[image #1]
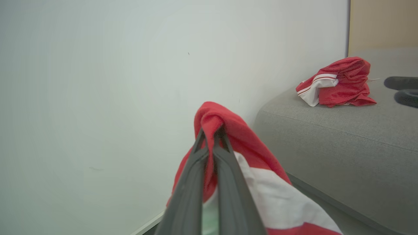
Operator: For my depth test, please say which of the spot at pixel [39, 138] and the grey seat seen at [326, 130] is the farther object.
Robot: the grey seat seen at [326, 130]
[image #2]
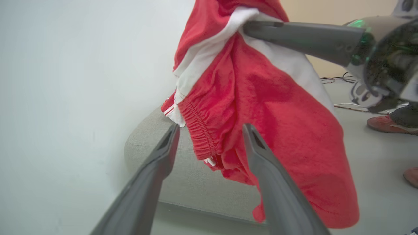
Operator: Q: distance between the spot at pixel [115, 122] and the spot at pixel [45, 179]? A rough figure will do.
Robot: ~26 cm
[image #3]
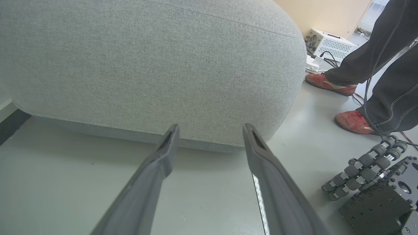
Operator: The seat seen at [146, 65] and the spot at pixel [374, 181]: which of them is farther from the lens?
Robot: the spot at pixel [374, 181]
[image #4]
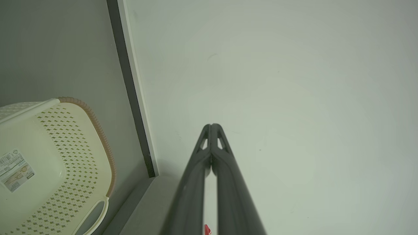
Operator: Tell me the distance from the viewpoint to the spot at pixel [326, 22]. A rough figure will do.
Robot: ~30 cm
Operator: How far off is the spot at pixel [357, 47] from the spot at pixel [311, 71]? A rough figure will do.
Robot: ~9 cm
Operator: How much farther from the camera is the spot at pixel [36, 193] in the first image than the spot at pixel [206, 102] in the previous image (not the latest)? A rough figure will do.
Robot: 13 cm
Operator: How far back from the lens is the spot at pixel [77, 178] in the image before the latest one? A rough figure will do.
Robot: ~31 cm
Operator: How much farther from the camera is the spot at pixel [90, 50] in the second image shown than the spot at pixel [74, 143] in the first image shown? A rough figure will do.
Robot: 7 cm
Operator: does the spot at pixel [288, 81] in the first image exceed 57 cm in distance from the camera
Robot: yep
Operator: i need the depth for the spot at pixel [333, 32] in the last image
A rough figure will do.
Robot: ~31 cm
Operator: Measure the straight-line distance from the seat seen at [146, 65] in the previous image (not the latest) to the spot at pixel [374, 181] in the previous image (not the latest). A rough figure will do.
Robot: ~46 cm
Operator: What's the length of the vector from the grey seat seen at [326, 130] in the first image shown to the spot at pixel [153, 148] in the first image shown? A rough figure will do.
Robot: ~53 cm
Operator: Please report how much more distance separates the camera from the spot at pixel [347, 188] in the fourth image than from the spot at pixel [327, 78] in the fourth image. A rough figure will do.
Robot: ~10 cm
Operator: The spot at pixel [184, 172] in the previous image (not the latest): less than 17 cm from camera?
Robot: nope
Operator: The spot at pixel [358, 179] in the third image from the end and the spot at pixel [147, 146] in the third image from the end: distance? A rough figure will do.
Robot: ~75 cm
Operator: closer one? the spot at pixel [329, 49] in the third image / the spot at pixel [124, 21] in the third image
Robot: the spot at pixel [124, 21] in the third image
